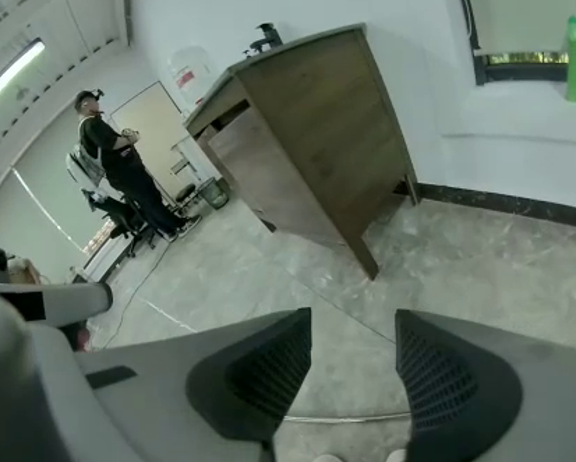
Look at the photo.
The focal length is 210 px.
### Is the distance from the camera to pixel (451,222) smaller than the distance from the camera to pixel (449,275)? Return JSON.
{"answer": false}

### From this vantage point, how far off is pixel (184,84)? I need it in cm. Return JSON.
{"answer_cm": 138.8}

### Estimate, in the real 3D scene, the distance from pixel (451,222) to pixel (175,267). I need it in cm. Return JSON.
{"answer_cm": 210.4}

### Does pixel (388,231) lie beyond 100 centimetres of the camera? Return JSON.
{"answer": false}

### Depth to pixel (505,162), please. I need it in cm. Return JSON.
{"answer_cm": 41.7}

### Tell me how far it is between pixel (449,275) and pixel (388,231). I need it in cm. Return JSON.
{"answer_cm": 33.9}

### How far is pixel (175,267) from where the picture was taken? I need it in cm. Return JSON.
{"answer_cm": 189.9}

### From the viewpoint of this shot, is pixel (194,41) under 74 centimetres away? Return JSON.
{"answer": false}

